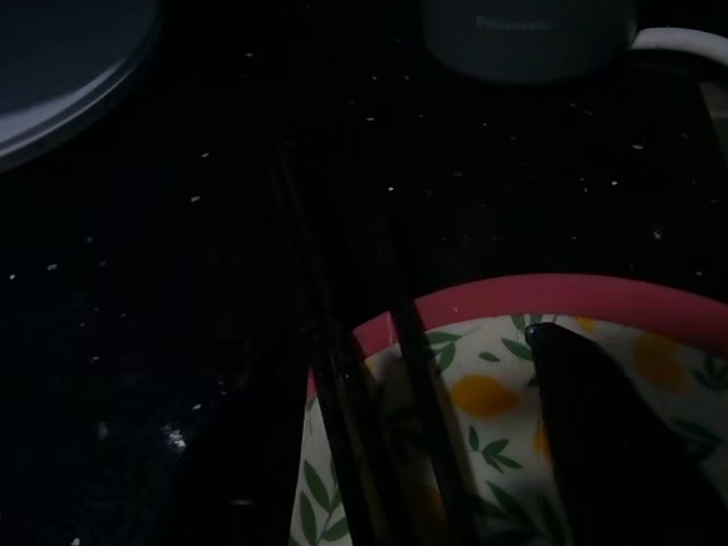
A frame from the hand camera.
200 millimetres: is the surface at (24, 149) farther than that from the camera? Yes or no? yes
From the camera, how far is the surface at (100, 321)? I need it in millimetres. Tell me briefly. Roughly 198 millimetres from the viewpoint.
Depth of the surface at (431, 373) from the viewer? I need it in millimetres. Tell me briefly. The camera is 160 millimetres from the surface at (431, 373).
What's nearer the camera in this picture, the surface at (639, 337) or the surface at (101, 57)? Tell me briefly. Closer: the surface at (639, 337)
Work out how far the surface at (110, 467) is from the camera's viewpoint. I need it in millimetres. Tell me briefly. Around 165 millimetres.
